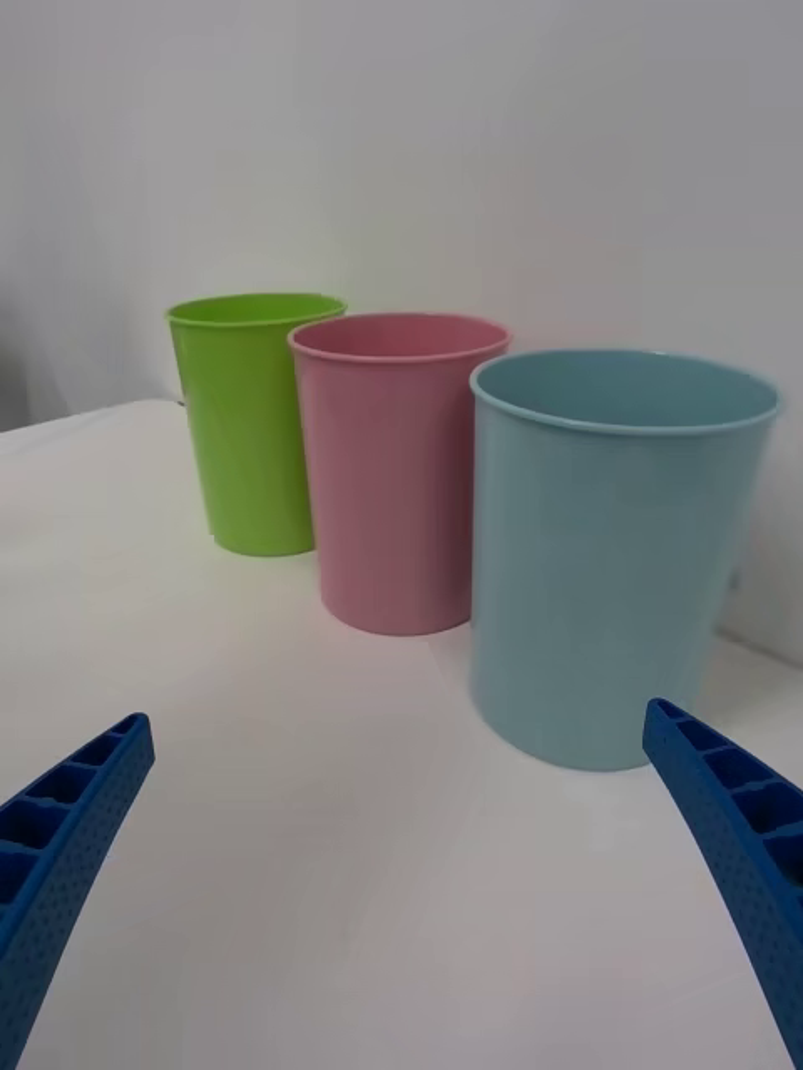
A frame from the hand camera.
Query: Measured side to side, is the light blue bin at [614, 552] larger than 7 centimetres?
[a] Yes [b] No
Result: a
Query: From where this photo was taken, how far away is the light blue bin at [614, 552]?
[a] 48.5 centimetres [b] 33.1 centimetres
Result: b
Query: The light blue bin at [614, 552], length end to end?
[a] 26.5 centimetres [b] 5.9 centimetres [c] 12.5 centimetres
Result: a
